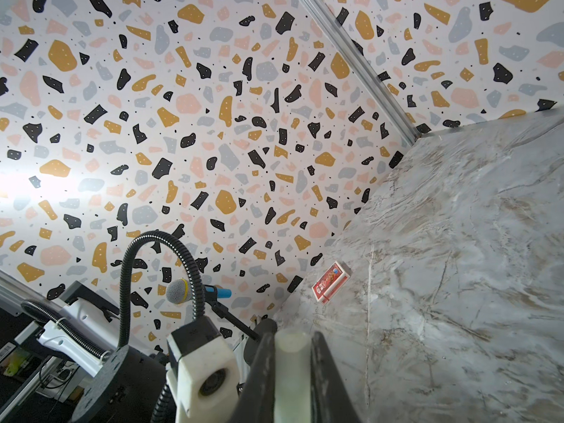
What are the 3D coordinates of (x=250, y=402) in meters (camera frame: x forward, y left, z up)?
(0.063, 0.008, -0.047)

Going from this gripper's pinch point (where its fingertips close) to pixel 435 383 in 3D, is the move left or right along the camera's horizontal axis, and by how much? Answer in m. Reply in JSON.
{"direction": "right", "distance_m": 0.181}

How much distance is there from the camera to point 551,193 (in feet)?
1.012

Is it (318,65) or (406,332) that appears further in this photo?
(318,65)

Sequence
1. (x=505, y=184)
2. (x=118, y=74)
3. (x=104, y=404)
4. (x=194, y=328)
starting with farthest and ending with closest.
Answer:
1. (x=118, y=74)
2. (x=505, y=184)
3. (x=104, y=404)
4. (x=194, y=328)

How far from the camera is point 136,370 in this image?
218mm

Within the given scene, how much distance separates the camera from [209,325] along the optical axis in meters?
0.177

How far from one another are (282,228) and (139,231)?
39.6cm

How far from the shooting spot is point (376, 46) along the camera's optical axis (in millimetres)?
608

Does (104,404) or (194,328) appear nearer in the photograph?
(194,328)

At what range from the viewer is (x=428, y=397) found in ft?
0.901

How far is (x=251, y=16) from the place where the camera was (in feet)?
2.103

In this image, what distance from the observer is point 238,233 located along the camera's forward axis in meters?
0.714

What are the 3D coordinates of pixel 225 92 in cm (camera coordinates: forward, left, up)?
(66.1, 15.3, 30.7)

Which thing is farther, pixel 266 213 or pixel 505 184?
pixel 266 213

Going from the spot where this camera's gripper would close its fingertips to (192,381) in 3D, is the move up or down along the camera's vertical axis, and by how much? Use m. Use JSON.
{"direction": "down", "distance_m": 0.044}

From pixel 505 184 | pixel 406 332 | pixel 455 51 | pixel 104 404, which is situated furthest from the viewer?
pixel 455 51

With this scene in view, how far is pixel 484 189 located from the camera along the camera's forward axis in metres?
0.397

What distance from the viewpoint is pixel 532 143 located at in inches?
14.96

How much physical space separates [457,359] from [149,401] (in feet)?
1.086

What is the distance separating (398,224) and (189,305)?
24.15 inches

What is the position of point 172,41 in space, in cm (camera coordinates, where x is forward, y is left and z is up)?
(62.7, 28.1, 41.4)

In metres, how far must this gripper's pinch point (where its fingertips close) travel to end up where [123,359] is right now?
0.199

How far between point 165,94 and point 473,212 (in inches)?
29.19

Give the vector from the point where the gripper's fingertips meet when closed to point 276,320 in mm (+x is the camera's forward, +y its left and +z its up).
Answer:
(559, 18, -230)

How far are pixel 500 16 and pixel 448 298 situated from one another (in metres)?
0.446

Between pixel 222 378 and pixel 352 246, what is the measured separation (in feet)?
1.606
